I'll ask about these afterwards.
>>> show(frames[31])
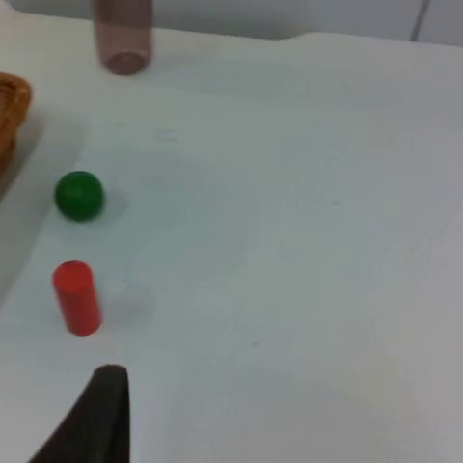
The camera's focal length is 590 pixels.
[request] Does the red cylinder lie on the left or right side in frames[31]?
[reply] Left.
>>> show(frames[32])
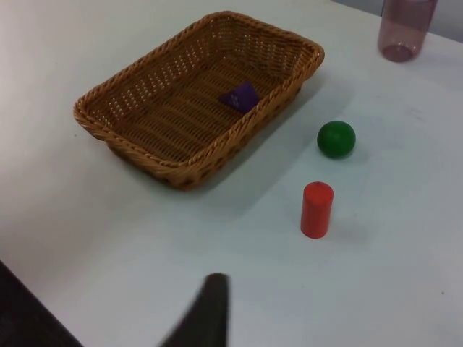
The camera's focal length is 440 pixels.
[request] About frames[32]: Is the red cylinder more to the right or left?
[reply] Right.
